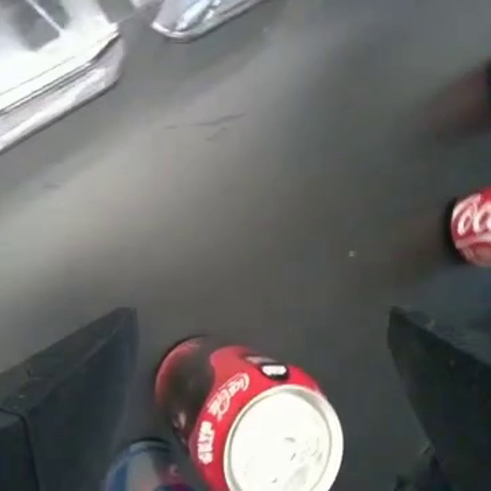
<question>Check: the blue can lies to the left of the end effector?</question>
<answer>yes</answer>
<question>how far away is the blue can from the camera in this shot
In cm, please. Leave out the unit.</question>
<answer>27.4</answer>
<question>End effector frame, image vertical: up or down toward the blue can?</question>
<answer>down</answer>
